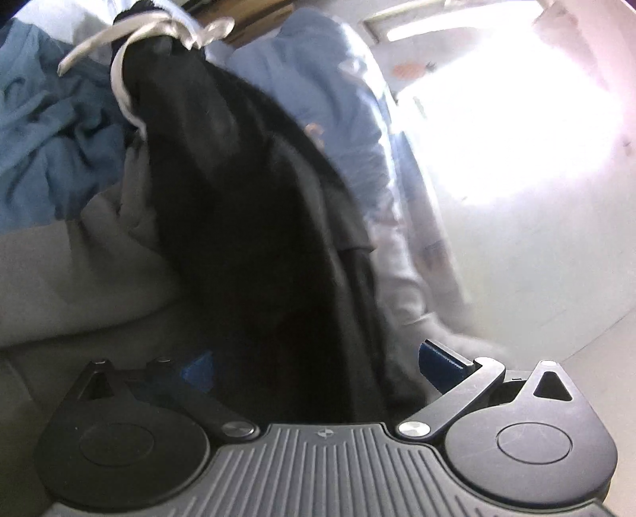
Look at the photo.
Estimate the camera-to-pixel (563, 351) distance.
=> 128.7 centimetres
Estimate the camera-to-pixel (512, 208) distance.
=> 113.4 centimetres
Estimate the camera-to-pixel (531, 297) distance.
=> 121.9 centimetres
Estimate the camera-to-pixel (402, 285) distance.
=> 57.6 centimetres
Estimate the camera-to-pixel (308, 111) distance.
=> 50.8 centimetres
